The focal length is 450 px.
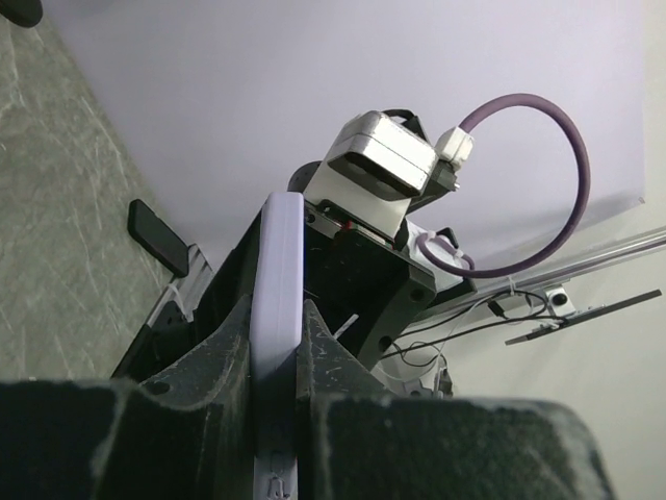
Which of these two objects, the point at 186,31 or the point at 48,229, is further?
the point at 186,31

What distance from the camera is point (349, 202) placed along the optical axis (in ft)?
0.816

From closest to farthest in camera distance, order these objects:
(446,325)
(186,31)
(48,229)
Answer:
1. (48,229)
2. (186,31)
3. (446,325)

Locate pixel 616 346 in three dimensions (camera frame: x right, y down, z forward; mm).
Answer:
(729, 248, 1203)

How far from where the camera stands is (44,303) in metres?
0.459

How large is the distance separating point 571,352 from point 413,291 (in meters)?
1.144

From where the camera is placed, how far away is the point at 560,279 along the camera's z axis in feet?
2.906

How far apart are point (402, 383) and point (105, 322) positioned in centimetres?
61.8

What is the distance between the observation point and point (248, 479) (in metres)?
0.100

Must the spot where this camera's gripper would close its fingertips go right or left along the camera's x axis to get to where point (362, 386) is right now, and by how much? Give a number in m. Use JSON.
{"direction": "right", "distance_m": 0.022}

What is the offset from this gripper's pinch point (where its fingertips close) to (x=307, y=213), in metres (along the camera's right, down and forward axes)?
(0.003, -0.038, 0.092)

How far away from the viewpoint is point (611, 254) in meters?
0.866

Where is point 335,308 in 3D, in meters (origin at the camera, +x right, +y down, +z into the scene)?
(0.001, 0.036, 0.276)

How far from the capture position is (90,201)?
596 millimetres

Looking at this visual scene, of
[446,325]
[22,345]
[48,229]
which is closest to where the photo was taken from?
[22,345]

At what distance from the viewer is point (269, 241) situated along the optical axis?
12.6cm

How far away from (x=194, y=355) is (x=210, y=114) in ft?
2.407

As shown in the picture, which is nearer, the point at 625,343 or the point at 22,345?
the point at 22,345

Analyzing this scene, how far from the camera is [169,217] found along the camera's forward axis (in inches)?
31.98

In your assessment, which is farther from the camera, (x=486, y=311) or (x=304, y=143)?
(x=486, y=311)

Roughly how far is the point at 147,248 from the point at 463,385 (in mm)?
933

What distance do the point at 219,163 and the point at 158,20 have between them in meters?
0.243

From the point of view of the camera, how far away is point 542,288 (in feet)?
2.907

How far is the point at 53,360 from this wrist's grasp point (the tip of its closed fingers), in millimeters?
416

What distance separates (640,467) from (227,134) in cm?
159.8

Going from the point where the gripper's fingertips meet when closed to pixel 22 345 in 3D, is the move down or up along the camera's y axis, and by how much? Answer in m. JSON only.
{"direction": "down", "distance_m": 0.075}

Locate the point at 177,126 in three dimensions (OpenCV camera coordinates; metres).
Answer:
(-0.270, -0.214, 0.761)
